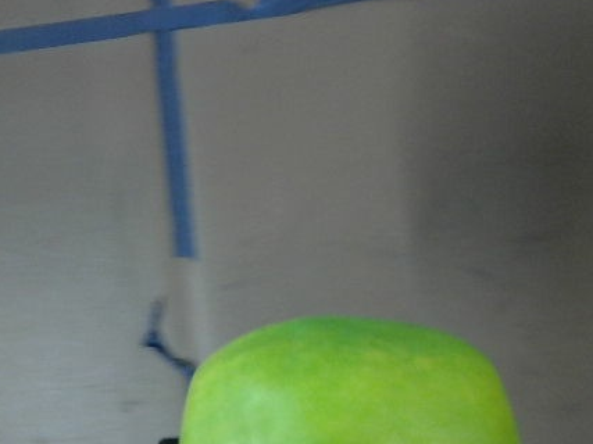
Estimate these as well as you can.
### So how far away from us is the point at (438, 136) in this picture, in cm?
27.9

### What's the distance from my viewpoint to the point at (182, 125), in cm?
28.2

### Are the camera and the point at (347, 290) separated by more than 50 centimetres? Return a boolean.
false

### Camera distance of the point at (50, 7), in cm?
27.8

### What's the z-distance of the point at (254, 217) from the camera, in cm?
28.5

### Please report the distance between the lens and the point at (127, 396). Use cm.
29.6

